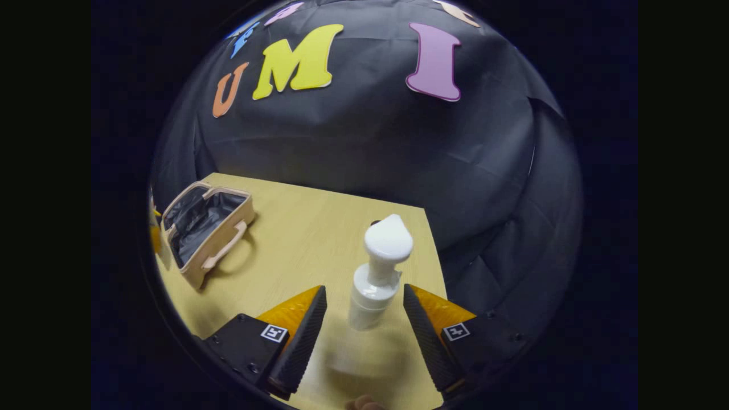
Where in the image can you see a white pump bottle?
(376, 279)

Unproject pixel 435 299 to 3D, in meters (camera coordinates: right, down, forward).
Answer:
(0.052, 0.062, 0.115)

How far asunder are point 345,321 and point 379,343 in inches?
2.60

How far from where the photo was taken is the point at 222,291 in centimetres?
25.2

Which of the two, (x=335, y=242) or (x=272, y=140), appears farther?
(x=272, y=140)

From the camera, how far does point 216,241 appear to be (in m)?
0.291

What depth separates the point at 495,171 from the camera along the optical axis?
528 mm

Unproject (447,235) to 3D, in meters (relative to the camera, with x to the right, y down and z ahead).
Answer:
(0.373, 0.063, 0.744)

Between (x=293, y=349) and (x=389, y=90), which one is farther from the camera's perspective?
(x=389, y=90)

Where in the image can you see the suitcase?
(208, 230)

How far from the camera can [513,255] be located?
58.3cm

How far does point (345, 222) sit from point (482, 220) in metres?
0.579

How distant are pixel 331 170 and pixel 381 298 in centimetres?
55.2

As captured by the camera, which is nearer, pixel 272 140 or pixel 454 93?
pixel 454 93

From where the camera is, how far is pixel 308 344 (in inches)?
3.31

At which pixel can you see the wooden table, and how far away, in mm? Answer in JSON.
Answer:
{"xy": [307, 228], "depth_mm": 432}

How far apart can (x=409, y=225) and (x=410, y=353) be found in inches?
14.22

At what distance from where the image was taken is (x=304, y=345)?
0.254 feet

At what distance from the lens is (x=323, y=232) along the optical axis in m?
0.426

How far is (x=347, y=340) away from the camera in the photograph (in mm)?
224
